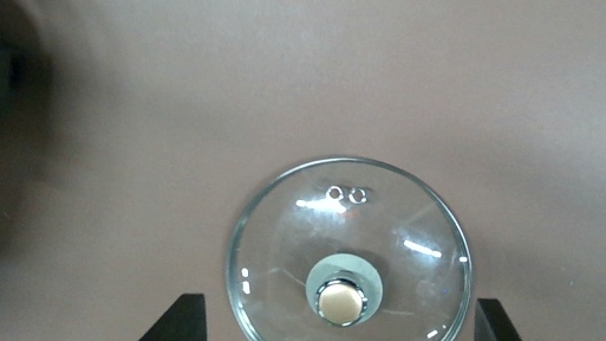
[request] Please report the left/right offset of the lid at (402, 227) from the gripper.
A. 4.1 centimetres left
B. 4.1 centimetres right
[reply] B
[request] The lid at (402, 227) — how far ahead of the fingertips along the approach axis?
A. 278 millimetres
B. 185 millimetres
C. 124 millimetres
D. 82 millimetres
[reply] A
